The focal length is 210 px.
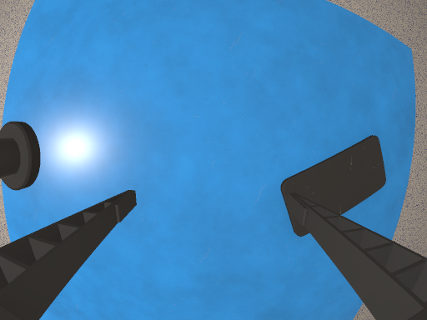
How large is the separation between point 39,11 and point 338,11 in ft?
1.393

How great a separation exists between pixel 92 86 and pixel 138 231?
6.65 inches

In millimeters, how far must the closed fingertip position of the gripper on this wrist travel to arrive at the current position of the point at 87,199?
159

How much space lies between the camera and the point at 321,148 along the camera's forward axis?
0.698 feet

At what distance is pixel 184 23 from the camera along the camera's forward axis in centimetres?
19.2

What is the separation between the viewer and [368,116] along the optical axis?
212 mm

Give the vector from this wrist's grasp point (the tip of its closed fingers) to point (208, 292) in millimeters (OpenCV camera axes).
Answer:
(-5, 140, 88)

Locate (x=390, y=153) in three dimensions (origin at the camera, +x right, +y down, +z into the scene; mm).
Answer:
(247, -9, 219)

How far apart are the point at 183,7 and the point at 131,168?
7.42 inches

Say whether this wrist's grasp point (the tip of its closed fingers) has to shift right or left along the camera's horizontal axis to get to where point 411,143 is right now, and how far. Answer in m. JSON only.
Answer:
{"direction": "right", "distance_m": 0.307}

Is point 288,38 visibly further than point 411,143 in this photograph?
No

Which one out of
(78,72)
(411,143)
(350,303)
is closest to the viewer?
(78,72)

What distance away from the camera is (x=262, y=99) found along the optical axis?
0.671 feet

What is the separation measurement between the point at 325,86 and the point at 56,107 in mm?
314

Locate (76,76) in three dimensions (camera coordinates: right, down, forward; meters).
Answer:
(-0.158, -0.097, 0.192)

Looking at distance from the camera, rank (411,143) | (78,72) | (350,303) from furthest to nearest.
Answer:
1. (350,303)
2. (411,143)
3. (78,72)

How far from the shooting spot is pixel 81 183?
20.5 centimetres

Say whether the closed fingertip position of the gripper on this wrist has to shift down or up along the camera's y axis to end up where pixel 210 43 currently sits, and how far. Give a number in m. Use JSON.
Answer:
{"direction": "up", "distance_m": 0.150}

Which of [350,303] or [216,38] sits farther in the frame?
[350,303]

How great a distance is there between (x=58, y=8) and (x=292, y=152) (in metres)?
0.360

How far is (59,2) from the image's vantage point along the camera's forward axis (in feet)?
0.577

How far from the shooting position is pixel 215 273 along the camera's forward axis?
22.3cm

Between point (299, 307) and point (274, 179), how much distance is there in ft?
0.687

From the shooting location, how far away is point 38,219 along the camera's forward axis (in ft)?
0.679

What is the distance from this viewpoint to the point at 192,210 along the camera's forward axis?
213 mm

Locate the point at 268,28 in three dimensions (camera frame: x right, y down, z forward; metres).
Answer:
(0.062, -0.146, 0.196)
